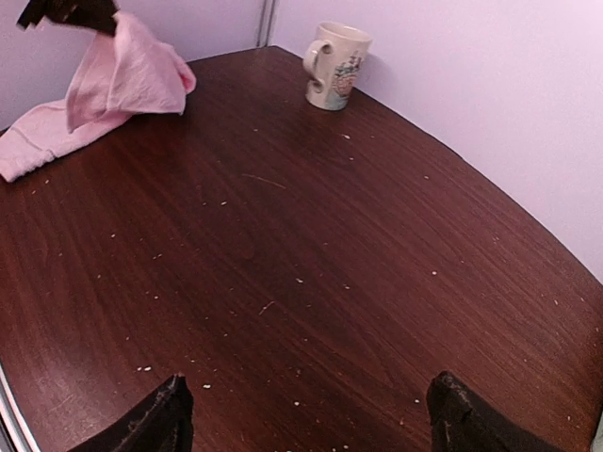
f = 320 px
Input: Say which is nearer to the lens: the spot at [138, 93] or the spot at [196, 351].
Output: spot at [196, 351]
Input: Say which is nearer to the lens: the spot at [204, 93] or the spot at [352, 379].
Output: spot at [352, 379]
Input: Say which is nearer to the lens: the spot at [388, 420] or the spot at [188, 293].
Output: spot at [388, 420]
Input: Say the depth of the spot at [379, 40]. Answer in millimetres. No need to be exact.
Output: 537
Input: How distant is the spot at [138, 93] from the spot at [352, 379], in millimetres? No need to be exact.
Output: 388
